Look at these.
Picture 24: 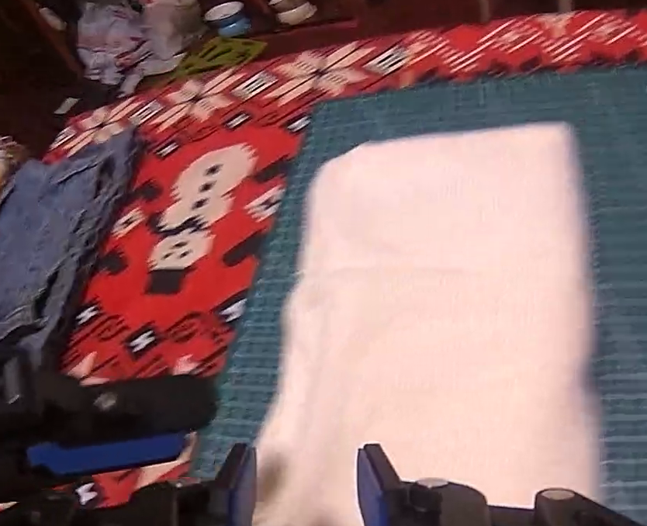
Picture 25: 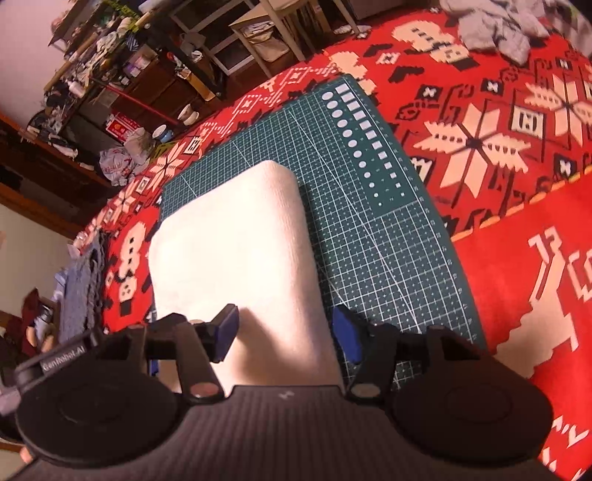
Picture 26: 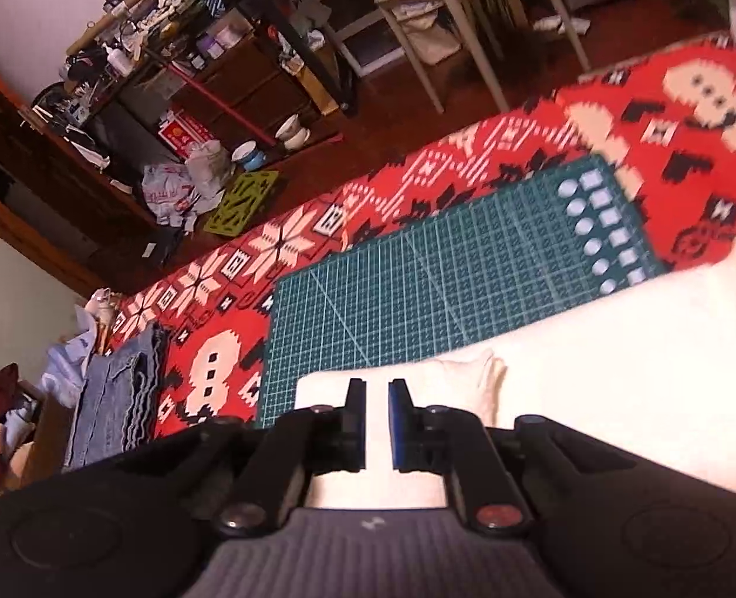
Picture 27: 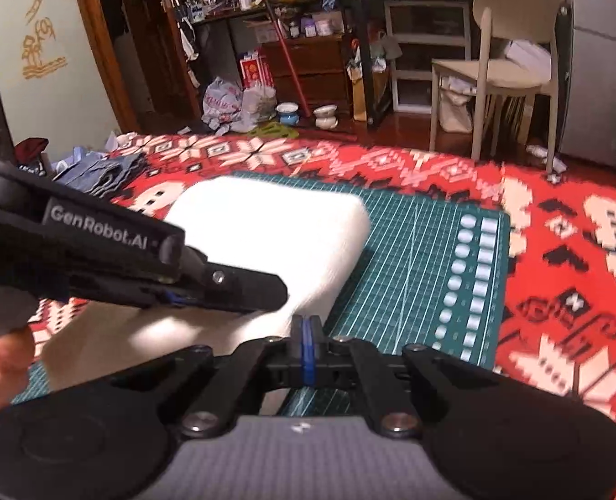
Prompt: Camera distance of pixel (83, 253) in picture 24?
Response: Its depth is about 418mm.

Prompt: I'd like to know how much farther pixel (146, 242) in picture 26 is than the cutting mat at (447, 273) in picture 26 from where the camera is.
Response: Around 1731mm deeper.

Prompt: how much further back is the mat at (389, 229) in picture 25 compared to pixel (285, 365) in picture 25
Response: That's about 52mm.

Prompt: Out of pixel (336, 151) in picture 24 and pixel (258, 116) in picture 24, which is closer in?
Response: Pixel (336, 151) in picture 24, it seems.

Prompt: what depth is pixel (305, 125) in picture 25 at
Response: Roughly 270mm from the viewpoint.

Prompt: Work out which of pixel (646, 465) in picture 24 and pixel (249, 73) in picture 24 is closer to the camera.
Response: Pixel (646, 465) in picture 24, I think.

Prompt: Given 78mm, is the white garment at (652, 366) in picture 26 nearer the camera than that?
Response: No

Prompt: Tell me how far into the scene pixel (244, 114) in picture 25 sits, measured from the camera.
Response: Maybe 349mm.

